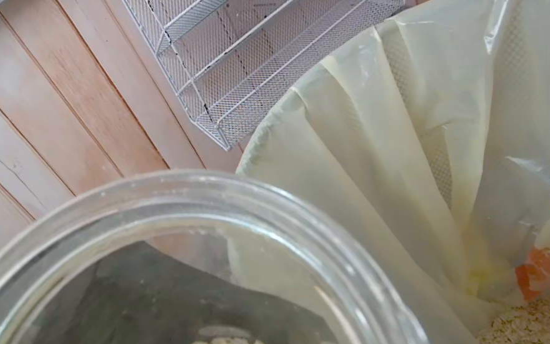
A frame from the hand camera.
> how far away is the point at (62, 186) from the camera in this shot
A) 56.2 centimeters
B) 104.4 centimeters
A
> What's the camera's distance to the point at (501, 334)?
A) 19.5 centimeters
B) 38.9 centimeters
B
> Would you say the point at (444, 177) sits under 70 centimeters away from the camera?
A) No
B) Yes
B
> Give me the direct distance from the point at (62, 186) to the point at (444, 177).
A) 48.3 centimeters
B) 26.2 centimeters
A
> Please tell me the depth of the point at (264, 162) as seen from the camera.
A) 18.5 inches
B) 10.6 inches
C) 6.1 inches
B
